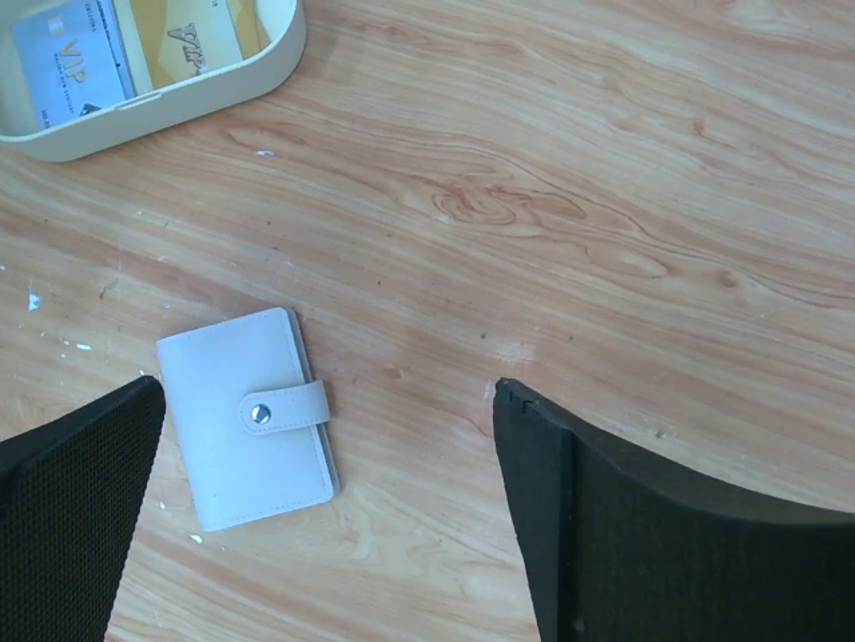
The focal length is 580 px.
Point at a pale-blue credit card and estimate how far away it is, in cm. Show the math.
Position in the image: (62, 43)
Opposite edges: (25, 74), (111, 49)
Size in pixels = sqrt((111 - 25)^2 + (74 - 49)^2) = 90 px
Physical size ≈ 5.4 cm
Distance from the camera = focal length * physical size / size in pixels = 580 * 5.4 / 90 = 34.8 cm
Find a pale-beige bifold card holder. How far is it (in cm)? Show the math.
Position in the image: (247, 400)
Opposite edges: (226, 321), (277, 513)
Size in pixels = sqrt((277 - 226)^2 + (513 - 321)^2) = 199 px
Physical size ≈ 10.3 cm
Distance from the camera = focal length * physical size / size in pixels = 580 * 10.3 / 199 = 30.0 cm
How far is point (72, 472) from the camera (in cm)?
10.1
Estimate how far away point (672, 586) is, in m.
0.07
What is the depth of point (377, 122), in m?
0.32
